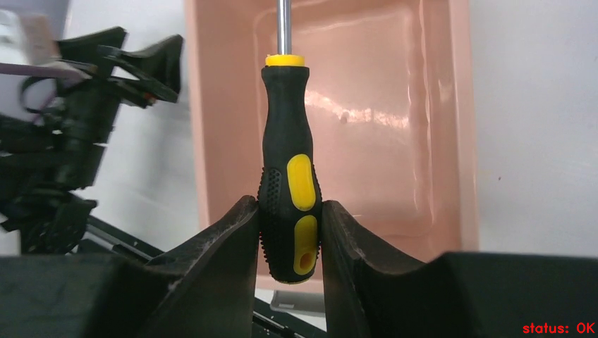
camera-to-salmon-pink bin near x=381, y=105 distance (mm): 333
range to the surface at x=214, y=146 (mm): 272
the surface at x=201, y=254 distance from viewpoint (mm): 79
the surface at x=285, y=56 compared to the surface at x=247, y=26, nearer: surface at x=285, y=56
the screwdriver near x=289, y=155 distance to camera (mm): 125
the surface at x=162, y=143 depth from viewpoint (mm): 433
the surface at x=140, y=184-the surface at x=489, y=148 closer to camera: surface at x=489, y=148
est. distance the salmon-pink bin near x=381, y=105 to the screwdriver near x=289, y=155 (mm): 238
